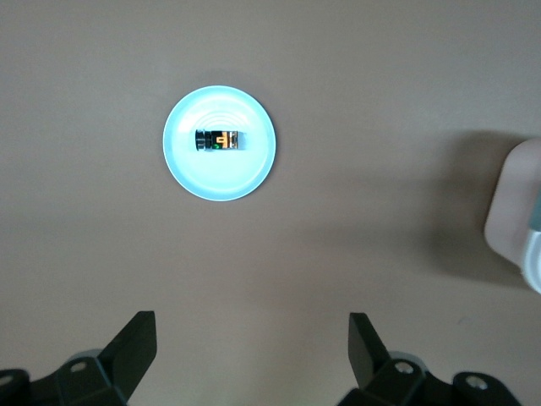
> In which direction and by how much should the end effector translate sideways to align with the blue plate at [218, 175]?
left: 8cm
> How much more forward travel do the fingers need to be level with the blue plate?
~40cm
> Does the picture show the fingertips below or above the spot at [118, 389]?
above
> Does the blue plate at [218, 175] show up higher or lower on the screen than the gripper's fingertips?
higher
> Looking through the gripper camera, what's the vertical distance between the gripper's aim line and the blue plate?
up: 8cm
